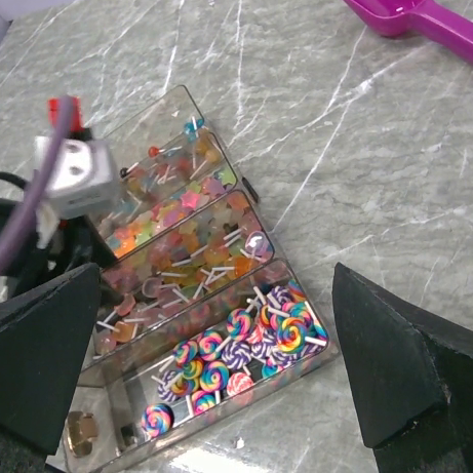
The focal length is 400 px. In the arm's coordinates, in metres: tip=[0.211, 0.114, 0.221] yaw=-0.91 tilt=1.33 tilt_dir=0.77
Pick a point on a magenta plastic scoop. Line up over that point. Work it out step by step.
Magenta plastic scoop: pixel (395, 6)
Spot straight below the gripper: (324, 344)
Gap right in the picture ≈ 0.104 m
Gap up in the picture ≈ 0.339 m
Picture right, in the arm's axes = (cos(yaw), sin(yaw)) = (cos(-0.91), sin(-0.91)) = (0.614, -0.790)
Picture up, in the arm's axes = (-sin(yaw), cos(yaw)) = (0.790, 0.614)
Move = gap right × picture right + gap up × picture up = 0.104 × (0.614, -0.790) + 0.339 × (0.790, 0.614) = (0.332, 0.126) m
New position = tip + move = (0.211, 0.114) + (0.332, 0.126) = (0.543, 0.240) m
Length of the move = √(0.332² + 0.126²) = 0.355 m
Lined up to begin with (within 0.02 m)? 0.355 ≥ 0.02, so no
